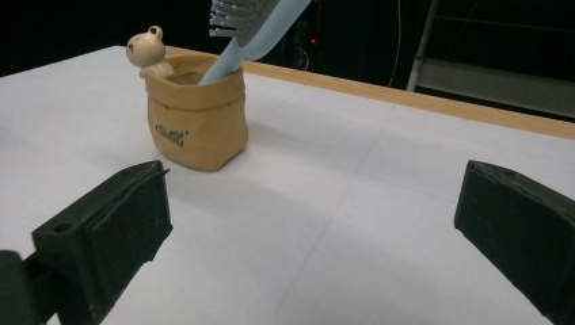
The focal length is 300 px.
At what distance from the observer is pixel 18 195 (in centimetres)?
22.2

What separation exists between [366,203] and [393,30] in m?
1.57

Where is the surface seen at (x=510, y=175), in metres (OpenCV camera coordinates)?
(0.060, 0.004, 0.078)

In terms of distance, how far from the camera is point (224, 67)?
8.50 inches

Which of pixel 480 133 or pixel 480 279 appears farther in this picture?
pixel 480 133

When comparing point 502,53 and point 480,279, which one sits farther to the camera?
point 502,53

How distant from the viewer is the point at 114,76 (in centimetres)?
42.2

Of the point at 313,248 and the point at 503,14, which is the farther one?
the point at 503,14

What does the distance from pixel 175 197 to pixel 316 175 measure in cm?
11.2

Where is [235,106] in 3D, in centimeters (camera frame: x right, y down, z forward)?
(-4.0, -4.4, 23.1)

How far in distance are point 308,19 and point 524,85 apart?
1.23 metres

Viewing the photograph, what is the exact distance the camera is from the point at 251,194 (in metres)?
0.23

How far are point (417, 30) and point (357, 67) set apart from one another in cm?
34.0

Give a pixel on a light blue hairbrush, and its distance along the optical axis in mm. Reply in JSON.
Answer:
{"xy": [251, 26], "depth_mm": 182}

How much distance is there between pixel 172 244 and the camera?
0.19 meters

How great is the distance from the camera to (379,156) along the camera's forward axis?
26.6cm

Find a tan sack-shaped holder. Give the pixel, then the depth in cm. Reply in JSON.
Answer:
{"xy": [197, 118], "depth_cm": 21.6}

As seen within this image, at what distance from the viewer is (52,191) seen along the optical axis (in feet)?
0.74

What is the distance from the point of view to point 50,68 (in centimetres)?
44.6
